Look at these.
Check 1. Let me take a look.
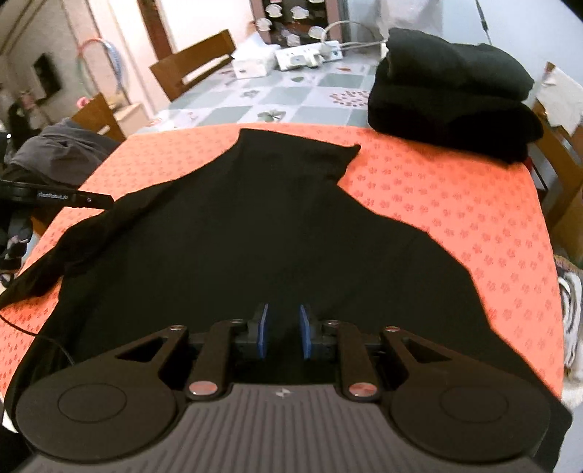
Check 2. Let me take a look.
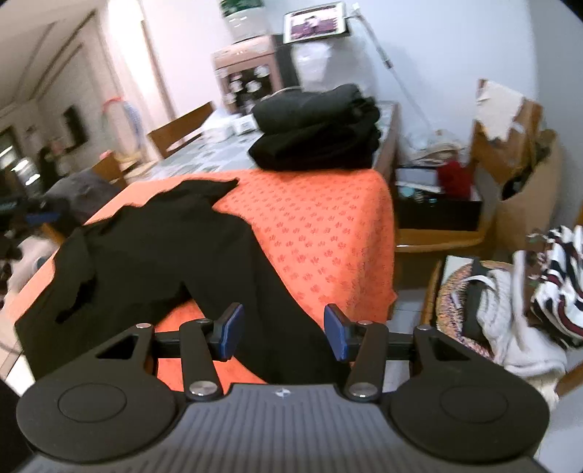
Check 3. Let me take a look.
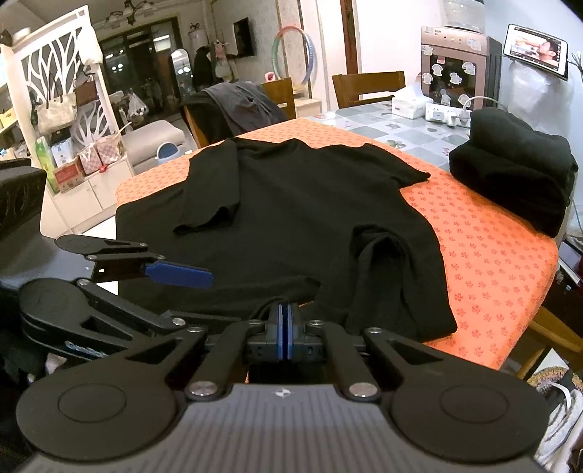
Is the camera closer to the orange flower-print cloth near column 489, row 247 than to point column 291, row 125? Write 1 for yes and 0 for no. 1
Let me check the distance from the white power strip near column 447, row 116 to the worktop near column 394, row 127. 8.2 in
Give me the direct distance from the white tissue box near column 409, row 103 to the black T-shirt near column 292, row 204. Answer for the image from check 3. 25.9 in
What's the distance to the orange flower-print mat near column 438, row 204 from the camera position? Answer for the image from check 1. 11.1 in
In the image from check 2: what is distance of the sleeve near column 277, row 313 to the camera 10.6 in
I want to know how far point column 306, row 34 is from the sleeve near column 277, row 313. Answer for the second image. 33.0 in
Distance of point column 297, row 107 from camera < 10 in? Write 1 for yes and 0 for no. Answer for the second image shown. 0
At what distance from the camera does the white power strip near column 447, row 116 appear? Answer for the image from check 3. 28.1 in
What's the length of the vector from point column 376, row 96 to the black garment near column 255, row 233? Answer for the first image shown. 10.1 in
